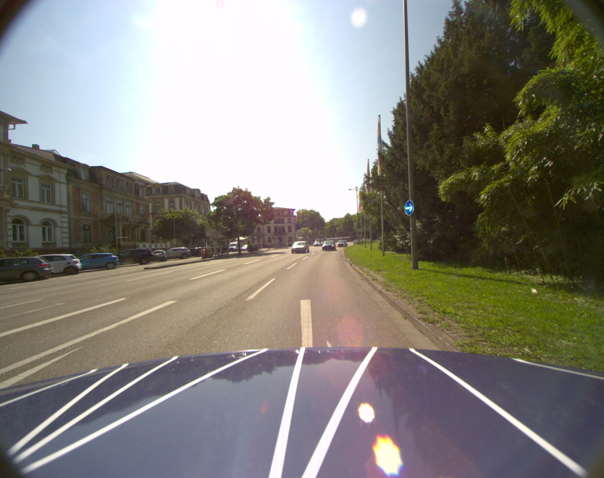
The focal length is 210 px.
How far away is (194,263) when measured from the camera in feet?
66.5

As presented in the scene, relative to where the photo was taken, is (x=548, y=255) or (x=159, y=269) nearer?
(x=548, y=255)

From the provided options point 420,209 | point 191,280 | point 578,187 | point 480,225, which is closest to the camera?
point 578,187

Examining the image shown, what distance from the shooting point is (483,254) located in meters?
8.04

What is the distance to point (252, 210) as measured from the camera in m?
30.5

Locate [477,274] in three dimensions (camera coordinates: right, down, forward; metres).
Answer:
(5.99, 1.15, 7.29)

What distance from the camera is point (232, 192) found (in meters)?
32.0

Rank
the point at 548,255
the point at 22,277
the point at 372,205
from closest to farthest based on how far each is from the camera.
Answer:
the point at 548,255, the point at 22,277, the point at 372,205

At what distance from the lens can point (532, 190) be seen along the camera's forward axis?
16.0 feet

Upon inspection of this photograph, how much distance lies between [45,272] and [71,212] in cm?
1981

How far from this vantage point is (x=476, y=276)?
21.9 ft

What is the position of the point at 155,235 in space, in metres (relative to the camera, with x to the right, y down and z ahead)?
(-38.51, -1.47, 55.36)

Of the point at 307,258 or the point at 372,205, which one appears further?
the point at 372,205

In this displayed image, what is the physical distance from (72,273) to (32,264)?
271 cm

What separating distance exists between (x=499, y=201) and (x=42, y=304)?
1440cm

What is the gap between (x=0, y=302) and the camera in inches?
295

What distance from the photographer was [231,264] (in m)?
16.4

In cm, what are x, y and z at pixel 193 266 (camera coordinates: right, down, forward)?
(-870, 201, 1675)

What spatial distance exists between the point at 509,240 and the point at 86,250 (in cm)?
3834

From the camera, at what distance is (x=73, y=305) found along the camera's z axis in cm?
629

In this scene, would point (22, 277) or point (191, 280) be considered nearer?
point (191, 280)

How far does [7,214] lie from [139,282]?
2210 centimetres

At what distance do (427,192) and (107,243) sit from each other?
119 feet
